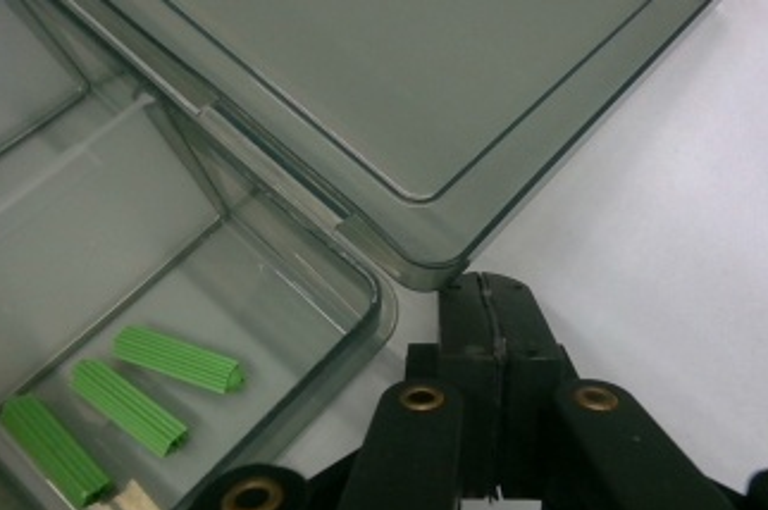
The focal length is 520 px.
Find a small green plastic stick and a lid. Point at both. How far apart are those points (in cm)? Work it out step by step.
Small green plastic stick: at (101, 387), depth ≈ 9.8 cm
Lid: at (416, 101), depth ≈ 12.9 cm
Gap in the image plane ≈ 8.8 cm
Depth gap = 12.9 - 9.8 = 3.1 cm
Straight-line distance = √(gap in the image plane² + depth gap²) = √(8.8² + 3.1²) = 9.3 cm
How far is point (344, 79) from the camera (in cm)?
12.9
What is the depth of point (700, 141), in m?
0.14
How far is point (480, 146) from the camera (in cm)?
12.5
